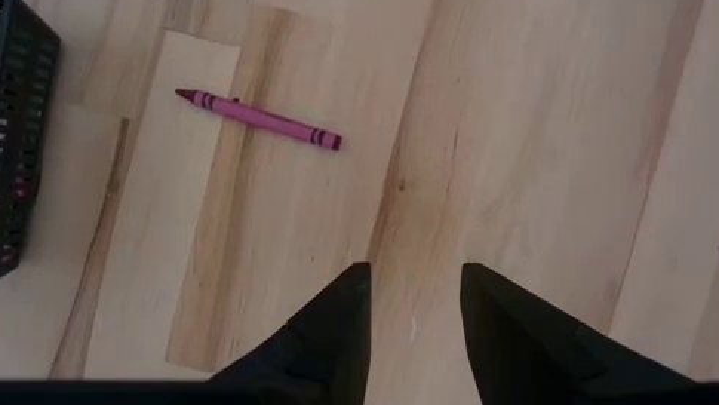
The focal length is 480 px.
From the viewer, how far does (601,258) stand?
252 millimetres

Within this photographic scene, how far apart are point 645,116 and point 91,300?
31.7 cm

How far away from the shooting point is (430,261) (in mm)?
257

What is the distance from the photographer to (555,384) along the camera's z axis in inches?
2.44

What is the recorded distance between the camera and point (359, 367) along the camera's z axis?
82 millimetres

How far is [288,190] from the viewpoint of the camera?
260 millimetres

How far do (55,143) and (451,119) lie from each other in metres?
0.21

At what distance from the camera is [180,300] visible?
0.872 ft

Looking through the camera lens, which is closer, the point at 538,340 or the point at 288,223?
the point at 538,340

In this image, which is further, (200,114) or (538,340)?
(200,114)

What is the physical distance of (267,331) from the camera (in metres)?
0.26

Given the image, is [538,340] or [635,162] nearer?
[538,340]

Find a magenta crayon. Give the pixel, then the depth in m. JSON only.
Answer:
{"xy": [258, 119], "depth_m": 0.256}

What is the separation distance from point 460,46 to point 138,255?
0.21m

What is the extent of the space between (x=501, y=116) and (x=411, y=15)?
0.236 ft

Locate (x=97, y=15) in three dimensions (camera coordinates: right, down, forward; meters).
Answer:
(-0.141, -0.101, 0.263)

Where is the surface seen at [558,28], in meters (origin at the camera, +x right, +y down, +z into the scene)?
(0.106, -0.092, 0.250)

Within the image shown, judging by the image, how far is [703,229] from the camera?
249mm
